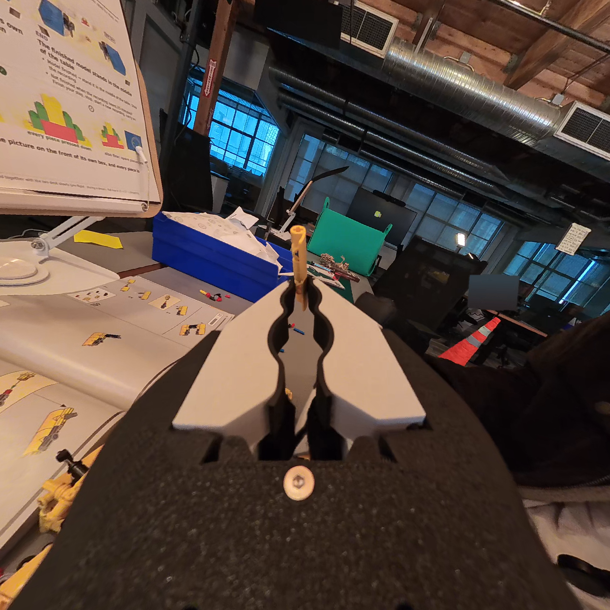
How far does the camera sit from pixel (x=42, y=307)? -> 27.9 cm.
From this vantage point, how far off is the table at (x=185, y=280)? -> 53.1 cm.
The green bag at (x=346, y=244) is how far from the camera? -> 145.0 cm.
Which of pixel (x=120, y=368) and the blue bin at (x=214, y=257) is at the front, depth-wise? -> Pixel (x=120, y=368).
Pixel (x=65, y=6) or the white stand at (x=70, y=234), which one's closer? -> Pixel (x=65, y=6).
Could you work out the distance between the green bag at (x=346, y=244) and the blue bin at (x=214, y=257)? -> 104.0 cm.
